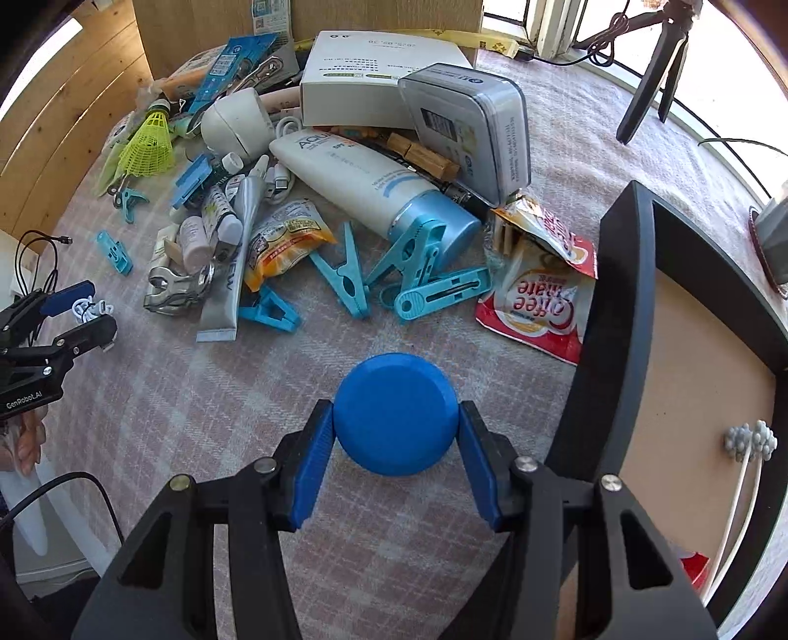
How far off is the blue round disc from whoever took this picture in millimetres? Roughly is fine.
around 103 mm
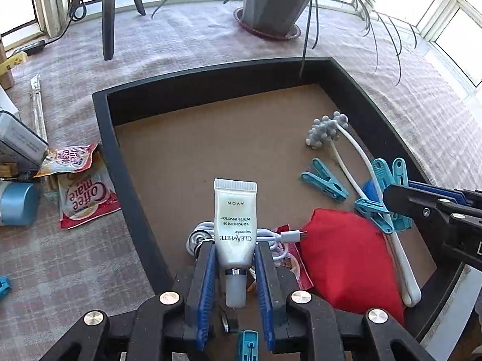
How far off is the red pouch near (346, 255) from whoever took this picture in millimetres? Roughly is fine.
around 178 mm
